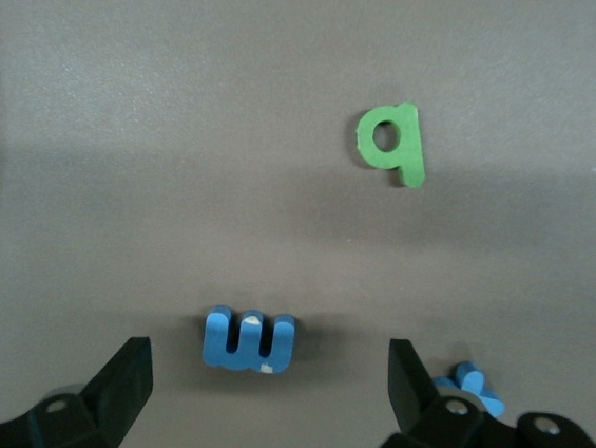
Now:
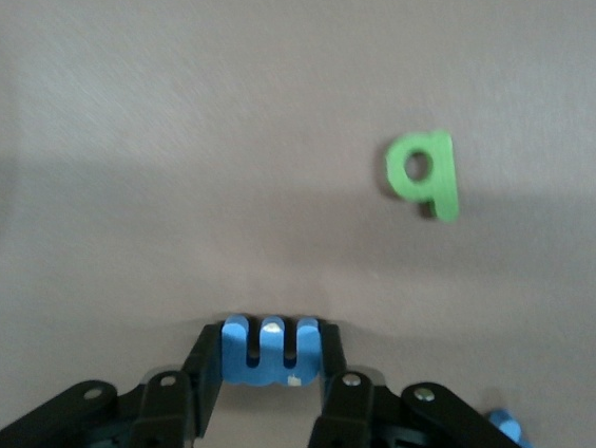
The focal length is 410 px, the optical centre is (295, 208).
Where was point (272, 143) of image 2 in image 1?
[249, 117]
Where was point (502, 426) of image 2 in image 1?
[468, 376]
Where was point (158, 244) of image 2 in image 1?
[144, 216]
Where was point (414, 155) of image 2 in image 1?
[382, 125]
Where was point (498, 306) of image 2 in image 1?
[464, 267]
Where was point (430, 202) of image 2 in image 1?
[398, 169]
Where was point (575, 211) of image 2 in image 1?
[535, 176]
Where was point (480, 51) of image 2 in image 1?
[444, 25]
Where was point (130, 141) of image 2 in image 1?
[113, 117]
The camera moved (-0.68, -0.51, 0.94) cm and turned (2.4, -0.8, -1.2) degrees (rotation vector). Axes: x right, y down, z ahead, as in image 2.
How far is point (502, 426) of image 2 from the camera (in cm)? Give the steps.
Match in image 1: (468, 376)
Lens distortion: small
With the camera's turn undone = (468, 376) rotated by (-2.4, 0.8, 1.2) degrees = (474, 401)
Parallax in x = 474 - 502 = -28 px
Pixels from centre = 474 - 295 = 179 px
Depth = (focal length * move right - pixels from centre * move ahead) / parallax = (410 * (-0.68) - 179 * 0.94) / (-28) = (-278.8 - 168.26) / (-28) = -447.06 / (-28) = 16.0 cm
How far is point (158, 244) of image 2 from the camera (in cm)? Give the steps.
Match in image 1: (144, 216)
Lens distortion: small
With the camera's turn undone = (144, 216) rotated by (-2.4, 0.8, 1.2) degrees = (150, 230)
Parallax in y = 230 - 244 = -14 px
Pixels from centre = 230 - 208 = 22 px
Depth = (focal length * move down - pixels from centre * move ahead) / parallax = (410 * (-0.51) - 22 * 0.94) / (-14) = (-209.1 - 20.68) / (-14) = -229.78 / (-14) = 16.4 cm
